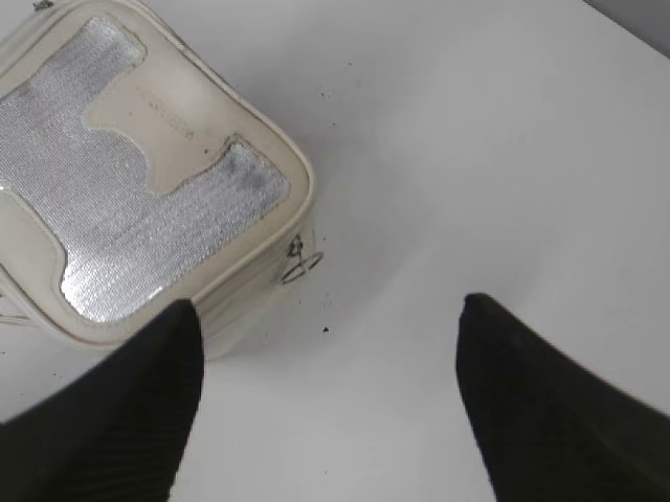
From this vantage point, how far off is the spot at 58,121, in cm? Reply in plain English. Along the camera's viewing axis, the spot at 58,121 is 25.7 cm out.
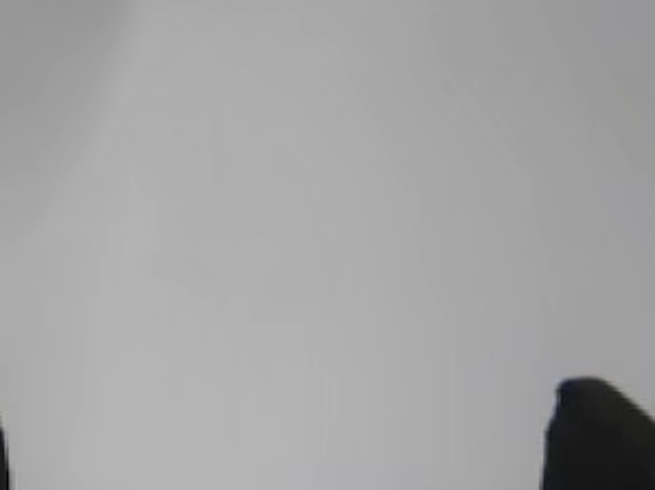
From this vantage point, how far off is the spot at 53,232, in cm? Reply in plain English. Along the camera's viewing axis, the spot at 53,232 is 39.6 cm out.
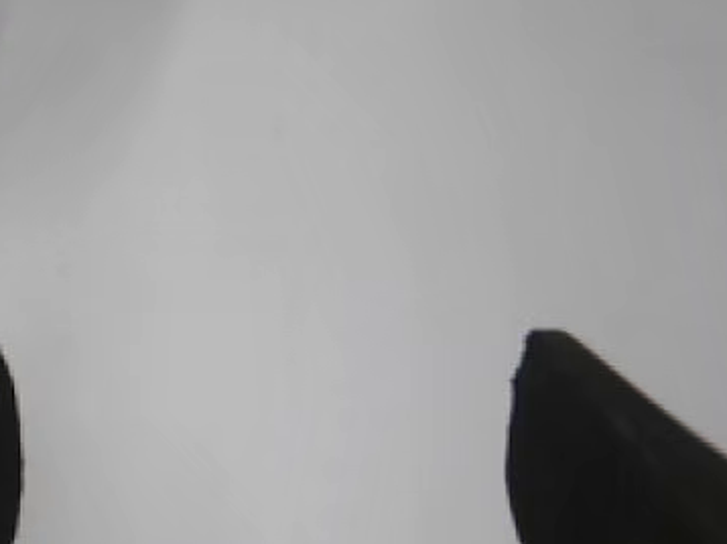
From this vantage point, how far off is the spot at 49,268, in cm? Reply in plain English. Along the camera's viewing axis, the spot at 49,268 is 37.6 cm out.
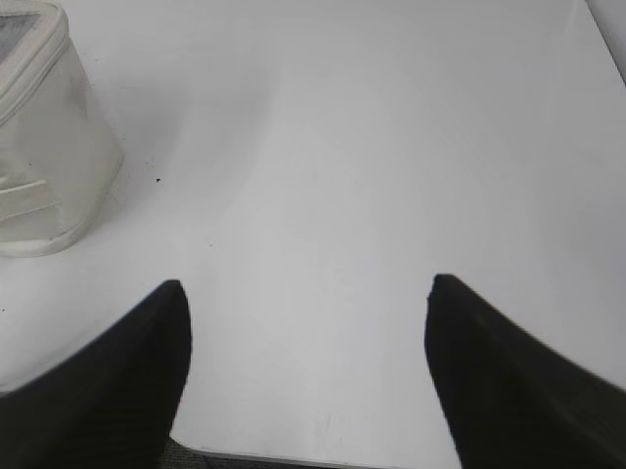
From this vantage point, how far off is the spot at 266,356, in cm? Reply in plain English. Along the camera's viewing axis, the spot at 266,356 is 33.2 cm out.
